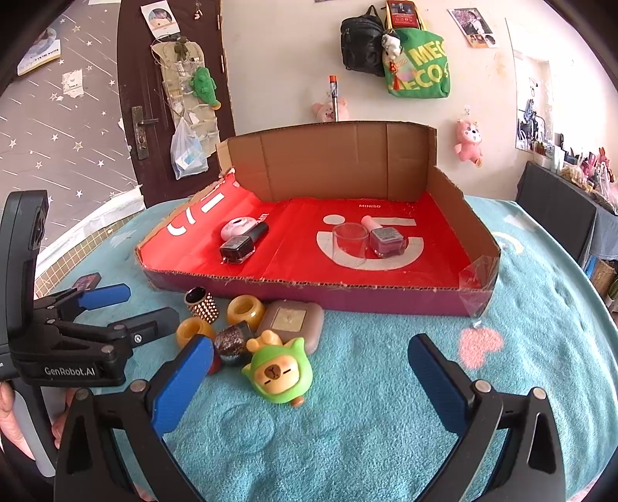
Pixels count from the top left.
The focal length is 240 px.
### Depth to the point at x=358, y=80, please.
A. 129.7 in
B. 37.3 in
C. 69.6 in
B

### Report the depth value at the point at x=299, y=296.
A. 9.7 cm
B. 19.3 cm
B

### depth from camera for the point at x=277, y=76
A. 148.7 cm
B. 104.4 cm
B

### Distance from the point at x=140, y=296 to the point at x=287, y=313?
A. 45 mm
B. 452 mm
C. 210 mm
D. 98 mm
C

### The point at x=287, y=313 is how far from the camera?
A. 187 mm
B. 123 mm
A

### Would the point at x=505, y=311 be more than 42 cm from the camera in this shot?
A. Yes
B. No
B

